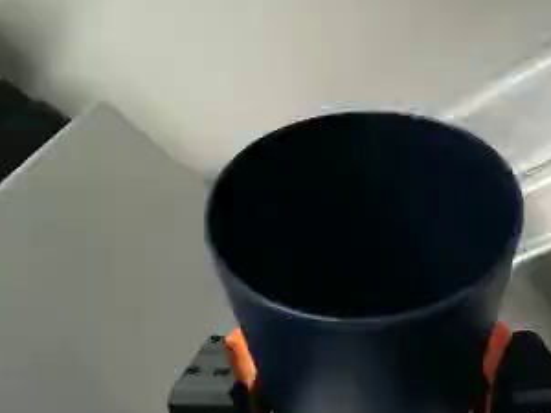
which nearer the spot at (434, 2) vs the spot at (303, 57): the spot at (434, 2)
estimated depth of the microwave located at (39, 312): 371 mm
greater camera distance (the spot at (70, 22), the spot at (386, 41)): the spot at (70, 22)
Euclidean the spot at (412, 65)–the microwave located at (39, 312): 392 mm
